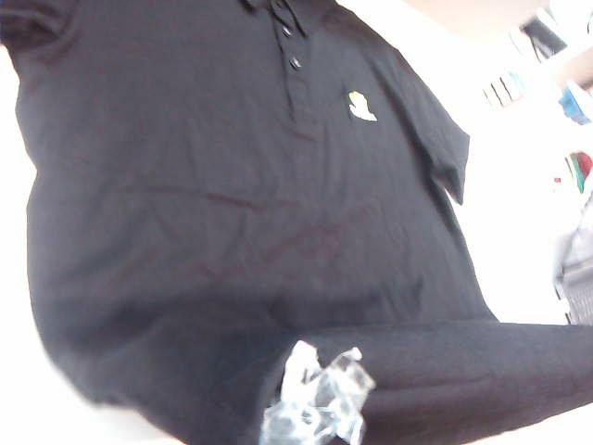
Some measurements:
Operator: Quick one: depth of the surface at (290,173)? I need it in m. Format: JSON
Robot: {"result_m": 0.404}
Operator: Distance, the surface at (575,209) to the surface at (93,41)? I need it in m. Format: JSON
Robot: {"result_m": 0.925}
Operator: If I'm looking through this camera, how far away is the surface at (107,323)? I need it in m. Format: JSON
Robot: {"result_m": 0.258}
